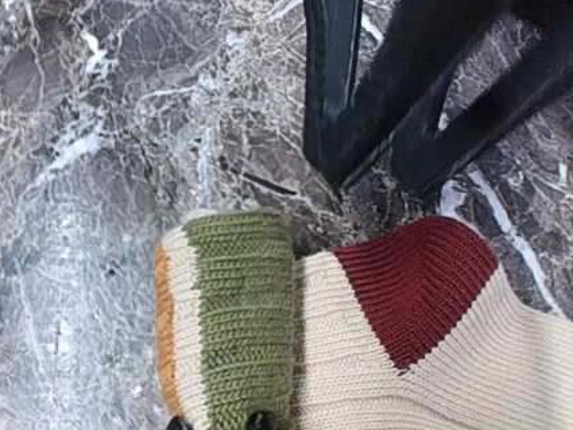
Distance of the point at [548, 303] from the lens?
About 130mm
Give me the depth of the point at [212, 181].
About 138mm
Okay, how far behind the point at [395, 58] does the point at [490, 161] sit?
About 73mm
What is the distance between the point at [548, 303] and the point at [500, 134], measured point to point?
About 60mm
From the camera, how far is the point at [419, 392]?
About 108mm
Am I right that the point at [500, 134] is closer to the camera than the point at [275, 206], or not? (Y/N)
Y
